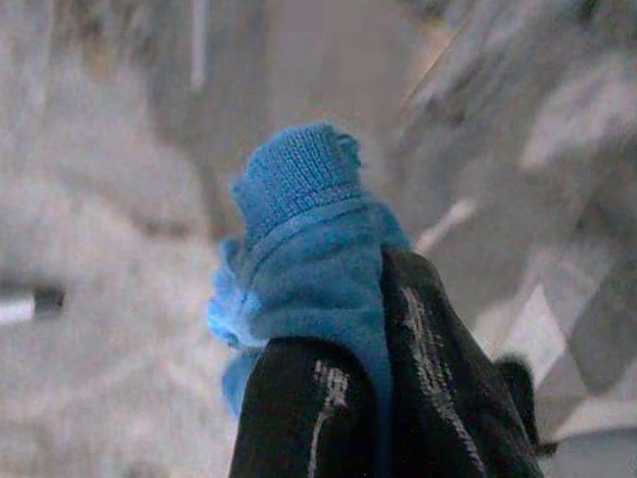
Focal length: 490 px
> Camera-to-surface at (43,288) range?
about 63.1 centimeters
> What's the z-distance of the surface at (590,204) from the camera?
about 68.4 centimeters
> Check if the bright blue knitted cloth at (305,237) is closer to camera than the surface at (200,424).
yes
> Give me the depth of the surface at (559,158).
about 69.1 centimeters
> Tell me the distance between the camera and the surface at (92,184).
about 64.5 centimeters
